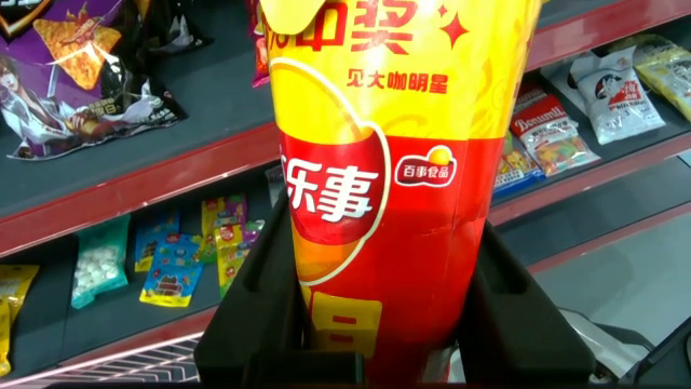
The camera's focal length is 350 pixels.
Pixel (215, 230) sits 771 millimetres from the camera.
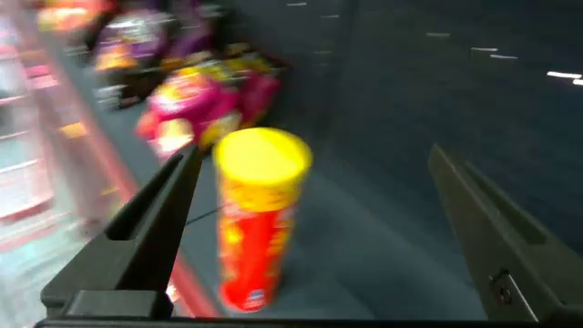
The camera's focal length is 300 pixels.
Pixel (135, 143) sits 559 millimetres from the camera.
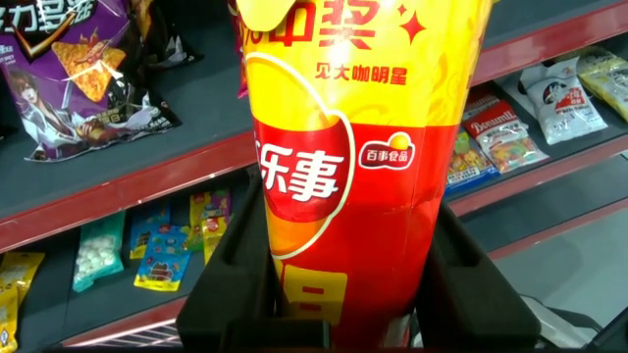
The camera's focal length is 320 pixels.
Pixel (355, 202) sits 63 millimetres from the camera.
